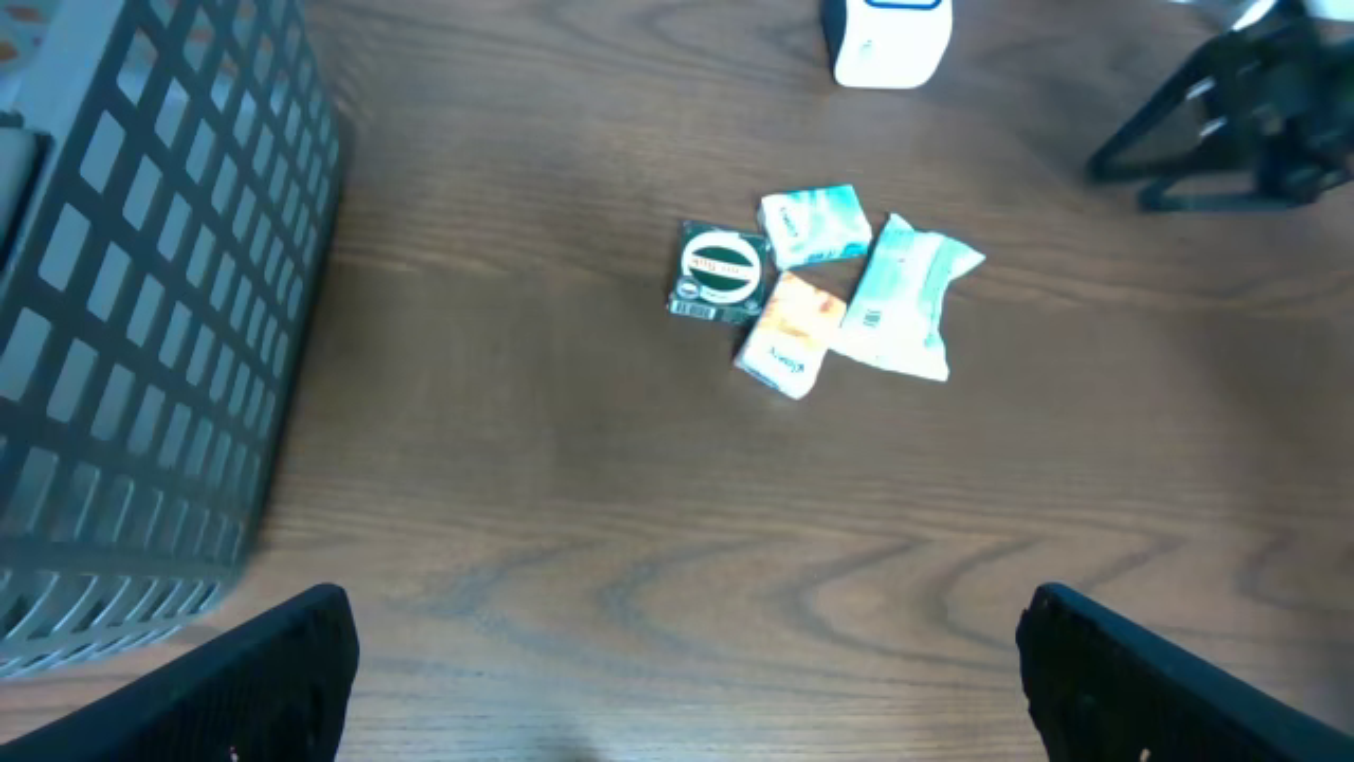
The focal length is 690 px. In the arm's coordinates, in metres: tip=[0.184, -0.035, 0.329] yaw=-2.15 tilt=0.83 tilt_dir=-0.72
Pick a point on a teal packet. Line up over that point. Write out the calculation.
Teal packet: pixel (722, 286)
Going straight down, the gripper lands at: (595, 641)
Offset right in the picture ≈ 0.075 m
Offset up in the picture ≈ 0.229 m
Picture right, in the arm's axes = (cos(yaw), sin(yaw)) = (cos(-2.15), sin(-2.15)) = (-0.547, -0.837)
Picture up, in the arm's axes = (-sin(yaw), cos(yaw)) = (0.837, -0.547)
Move = offset right × picture right + offset up × picture up = 0.075 × (-0.547, -0.837) + 0.229 × (0.837, -0.547) = (0.151, -0.188) m
New position = tip + move = (0.184, -0.035) + (0.151, -0.188) = (0.335, -0.223) m
Length of the move = √(0.151² + (-0.188)²) = 0.241 m
Lined up before moving (within 0.02 m)? 0.241 ≥ 0.02, so no
